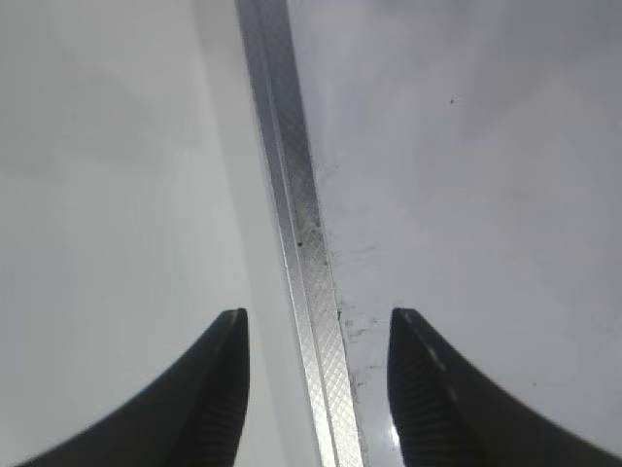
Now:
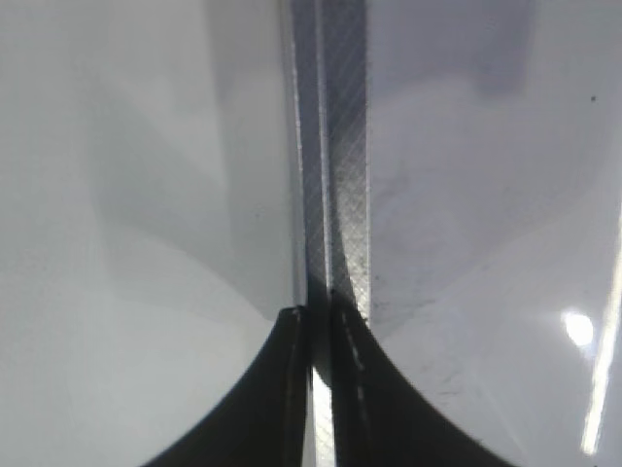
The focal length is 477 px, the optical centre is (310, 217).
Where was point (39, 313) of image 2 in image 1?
[115, 274]
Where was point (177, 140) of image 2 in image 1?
[193, 155]
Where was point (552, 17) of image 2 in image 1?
[421, 55]
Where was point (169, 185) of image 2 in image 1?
[190, 184]
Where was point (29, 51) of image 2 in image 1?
[107, 110]
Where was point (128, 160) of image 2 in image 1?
[165, 169]
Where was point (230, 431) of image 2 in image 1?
on the gripper
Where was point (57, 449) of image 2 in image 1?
[127, 374]
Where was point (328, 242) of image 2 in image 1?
[296, 215]
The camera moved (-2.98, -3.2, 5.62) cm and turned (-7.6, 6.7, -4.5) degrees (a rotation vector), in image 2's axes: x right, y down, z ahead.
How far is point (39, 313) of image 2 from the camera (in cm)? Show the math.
Match in image 1: (115, 274)
Lens distortion: small
Corrected for the turn = (115, 274) rotated by (7.6, -6.7, 4.5) degrees = (46, 193)
Shift in y = 193 - 313 = -120 px
Pixels from centre = 193 - 217 = -24 px
Depth = (focal length · move down - pixels from centre · move ahead) / shift = (477 · (-3.2) - (-24) · 5.62) / (-120) = (-1526.4 - (-134.88)) / (-120) = -1391.52 / (-120) = 11.6 cm
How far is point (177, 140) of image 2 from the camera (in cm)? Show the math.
Match in image 1: (193, 155)
Lens distortion: small
Corrected for the turn = (193, 155) rotated by (7.6, -6.7, 4.5) degrees = (136, 74)
Shift in y = 74 - 140 = -66 px
Pixels from centre = 74 - 217 = -143 px
Depth = (focal length · move down - pixels from centre · move ahead) / shift = (477 · (-3.2) - (-143) · 5.62) / (-66) = (-1526.4 - (-803.66)) / (-66) = -722.74 / (-66) = 11.0 cm
